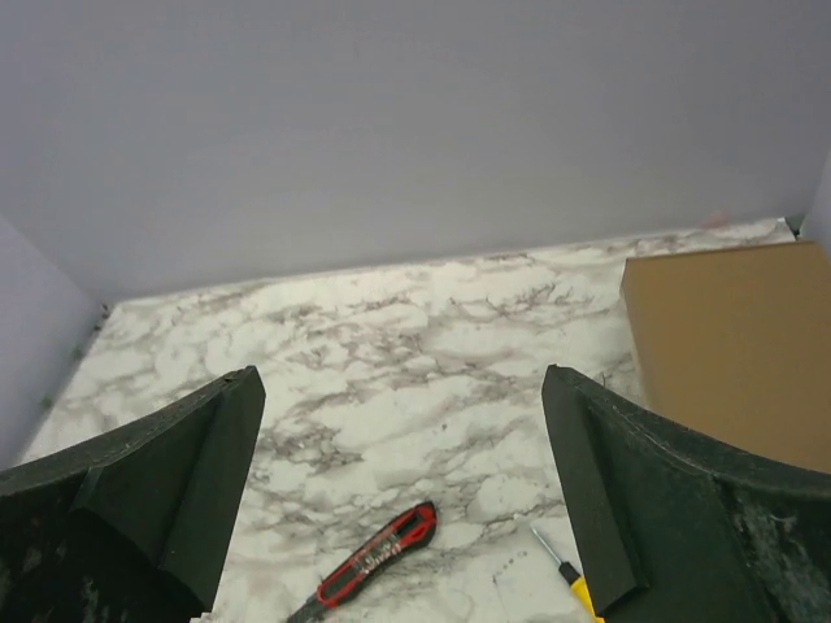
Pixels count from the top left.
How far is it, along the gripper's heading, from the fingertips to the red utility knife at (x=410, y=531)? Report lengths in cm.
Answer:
The red utility knife at (x=410, y=531) is 8.6 cm ahead.
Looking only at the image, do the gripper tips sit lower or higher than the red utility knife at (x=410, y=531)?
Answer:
In the image, the gripper tips appear higher than the red utility knife at (x=410, y=531).
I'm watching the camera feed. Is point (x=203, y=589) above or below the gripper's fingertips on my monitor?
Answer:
Point (x=203, y=589) appears below the gripper's fingertips in the 2D image.
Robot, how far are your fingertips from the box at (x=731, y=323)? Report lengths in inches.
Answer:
16.9 in away.
